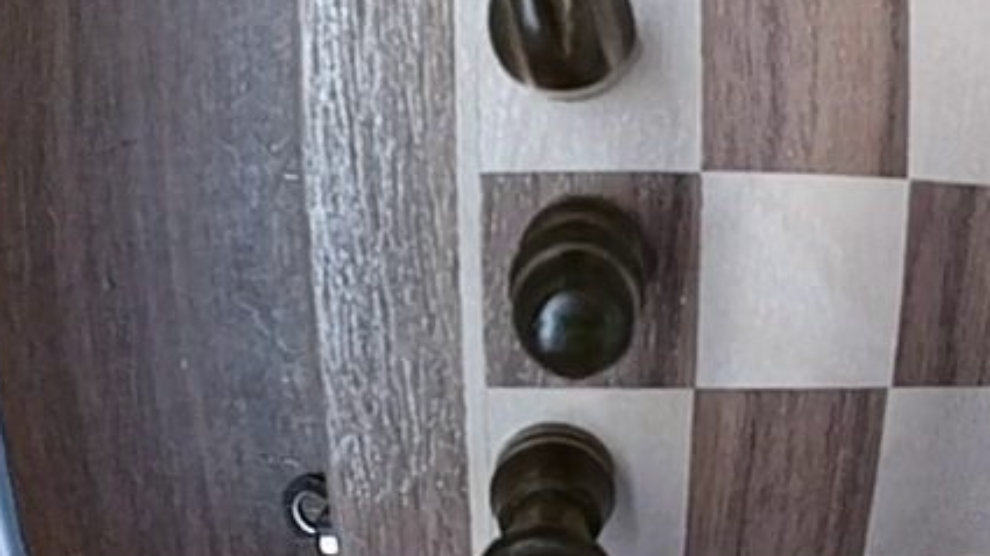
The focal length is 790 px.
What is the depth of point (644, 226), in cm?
10.5
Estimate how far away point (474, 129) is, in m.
0.10
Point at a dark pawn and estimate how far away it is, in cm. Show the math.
Position in the image: (578, 278)
Edge pixels: (512, 273), (641, 301)
Span in pixels = sqrt((641 - 512)^2 + (301 - 273)^2) = 132 px
Actual span ≈ 1.2 cm
Depth = focal length * actual span / span in pixels = 790 * 1.2 / 132 = 7.2 cm
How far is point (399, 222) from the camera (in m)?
0.11
